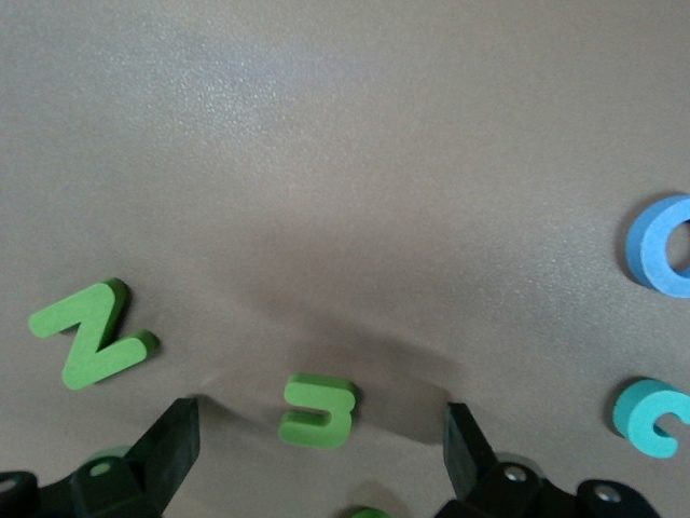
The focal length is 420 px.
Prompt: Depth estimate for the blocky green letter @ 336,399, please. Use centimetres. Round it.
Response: 14 centimetres.

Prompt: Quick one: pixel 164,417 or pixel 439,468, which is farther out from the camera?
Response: Pixel 439,468.

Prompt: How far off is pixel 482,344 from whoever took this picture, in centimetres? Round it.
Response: 14 centimetres.

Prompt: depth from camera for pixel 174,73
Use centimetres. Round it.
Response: 13 centimetres.

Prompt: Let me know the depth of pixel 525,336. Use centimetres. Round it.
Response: 14 centimetres.

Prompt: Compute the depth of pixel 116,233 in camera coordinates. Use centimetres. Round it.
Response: 14 centimetres.

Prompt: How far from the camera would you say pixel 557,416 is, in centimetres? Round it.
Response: 15 centimetres.

